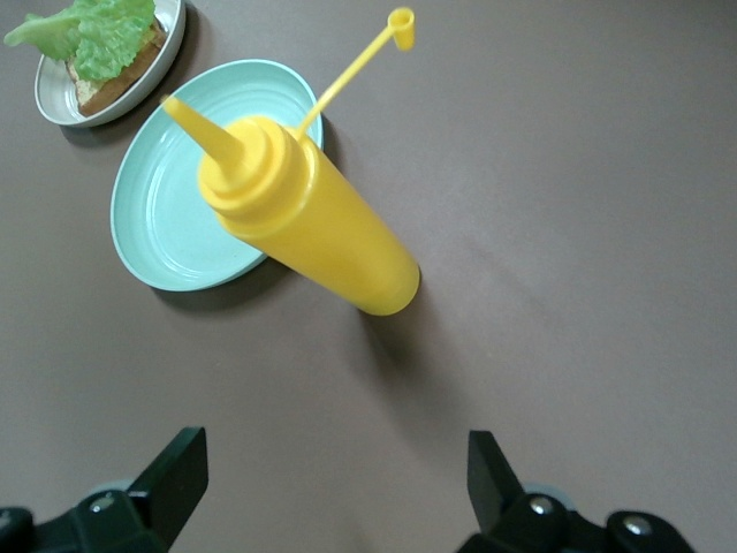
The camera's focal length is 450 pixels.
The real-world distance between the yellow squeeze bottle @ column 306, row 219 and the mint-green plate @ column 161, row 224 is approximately 25.7 centimetres.
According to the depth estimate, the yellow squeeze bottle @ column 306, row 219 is 16.3 centimetres from the camera.
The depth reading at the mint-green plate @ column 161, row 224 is 37.0 centimetres.
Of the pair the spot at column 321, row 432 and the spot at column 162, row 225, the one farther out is the spot at column 162, row 225.
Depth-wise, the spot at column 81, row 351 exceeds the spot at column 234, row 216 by 21.5 centimetres.
